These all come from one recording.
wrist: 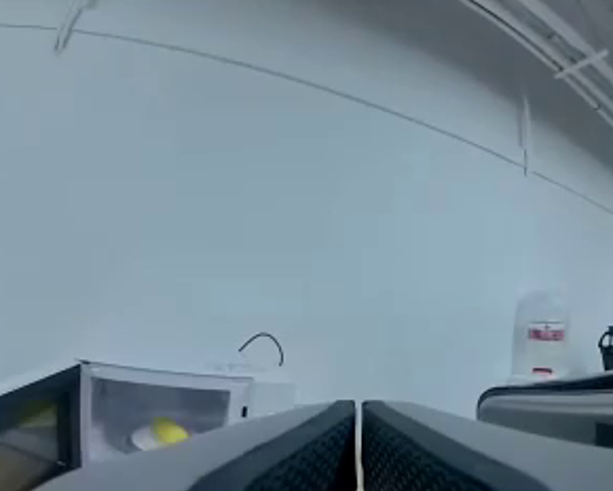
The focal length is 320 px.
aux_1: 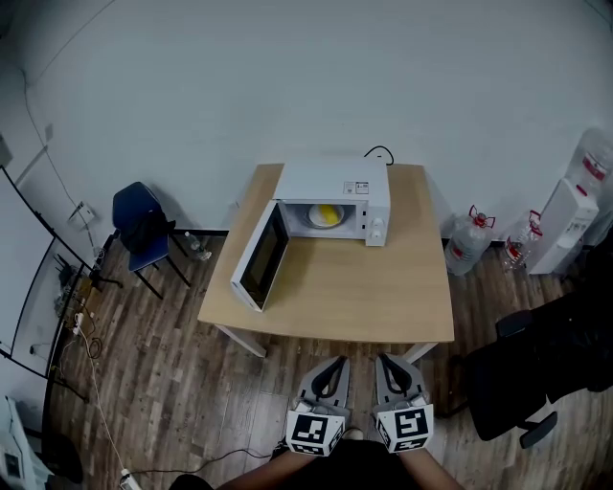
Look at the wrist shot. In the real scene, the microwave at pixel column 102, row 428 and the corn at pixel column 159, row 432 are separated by 12.3 cm, point to point.
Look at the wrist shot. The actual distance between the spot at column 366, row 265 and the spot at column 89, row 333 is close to 101.7 cm.
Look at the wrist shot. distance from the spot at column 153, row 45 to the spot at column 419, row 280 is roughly 146.4 cm
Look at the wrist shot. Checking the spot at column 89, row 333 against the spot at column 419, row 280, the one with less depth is the spot at column 89, row 333.
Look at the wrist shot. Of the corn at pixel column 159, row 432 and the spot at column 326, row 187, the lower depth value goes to the corn at pixel column 159, row 432.
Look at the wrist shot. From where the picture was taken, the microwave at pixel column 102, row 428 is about 57.9 cm away.
